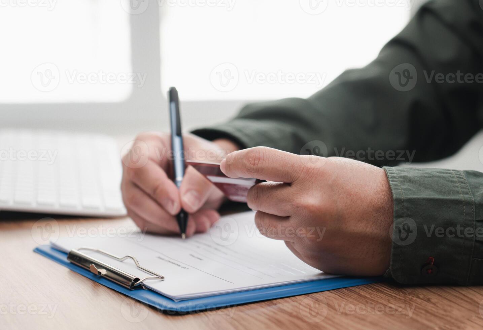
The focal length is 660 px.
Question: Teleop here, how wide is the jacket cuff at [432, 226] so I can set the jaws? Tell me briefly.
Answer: 8.3 centimetres, roughly.

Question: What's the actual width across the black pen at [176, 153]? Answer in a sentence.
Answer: I'd say 1.0 centimetres.

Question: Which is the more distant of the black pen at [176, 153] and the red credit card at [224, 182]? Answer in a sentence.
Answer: The black pen is the more distant one.

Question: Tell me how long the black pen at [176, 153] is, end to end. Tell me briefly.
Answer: Best guess, 14.9 centimetres.

